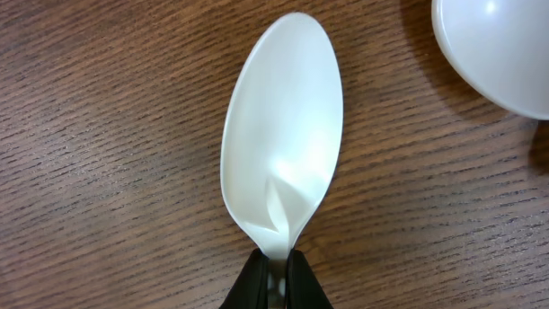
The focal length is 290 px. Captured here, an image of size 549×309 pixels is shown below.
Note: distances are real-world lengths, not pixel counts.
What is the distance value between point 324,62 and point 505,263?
8.8cm

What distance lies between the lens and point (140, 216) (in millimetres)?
99

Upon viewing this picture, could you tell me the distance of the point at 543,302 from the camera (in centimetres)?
9.5

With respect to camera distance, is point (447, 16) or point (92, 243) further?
point (92, 243)

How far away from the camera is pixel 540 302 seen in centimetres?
9.5

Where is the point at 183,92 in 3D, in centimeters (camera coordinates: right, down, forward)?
(-2.8, -2.0, 9.2)

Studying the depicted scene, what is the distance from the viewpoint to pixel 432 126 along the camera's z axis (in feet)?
0.292

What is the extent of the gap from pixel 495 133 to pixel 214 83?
3.47 inches

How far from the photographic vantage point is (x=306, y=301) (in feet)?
0.200

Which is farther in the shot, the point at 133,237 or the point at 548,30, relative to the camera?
the point at 133,237

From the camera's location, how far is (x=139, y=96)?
3.64 inches

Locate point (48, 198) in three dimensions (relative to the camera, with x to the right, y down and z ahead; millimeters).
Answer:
(-78, 15, 99)

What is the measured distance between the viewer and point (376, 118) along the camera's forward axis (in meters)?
0.090

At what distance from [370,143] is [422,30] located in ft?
0.120

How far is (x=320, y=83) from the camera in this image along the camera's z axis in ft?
0.263

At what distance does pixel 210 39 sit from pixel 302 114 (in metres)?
0.037

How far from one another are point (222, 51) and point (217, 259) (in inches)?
2.68

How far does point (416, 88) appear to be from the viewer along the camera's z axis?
0.288 ft

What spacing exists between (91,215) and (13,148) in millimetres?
34

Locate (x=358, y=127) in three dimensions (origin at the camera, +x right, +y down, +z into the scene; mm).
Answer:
(26, -9, 90)
